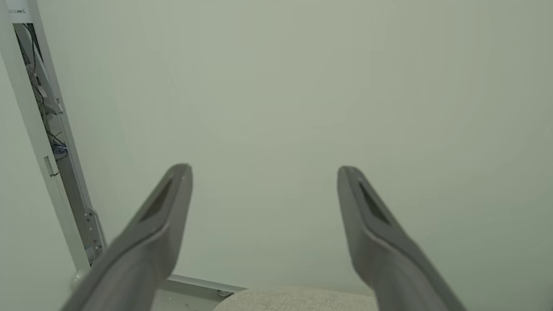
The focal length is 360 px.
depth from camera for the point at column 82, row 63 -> ~694 millimetres
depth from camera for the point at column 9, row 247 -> ~474 millimetres
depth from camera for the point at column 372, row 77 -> ~547 millimetres
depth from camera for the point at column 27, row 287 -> ~503 millimetres
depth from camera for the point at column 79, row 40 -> ~677 millimetres
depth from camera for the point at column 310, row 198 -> ~650 millimetres
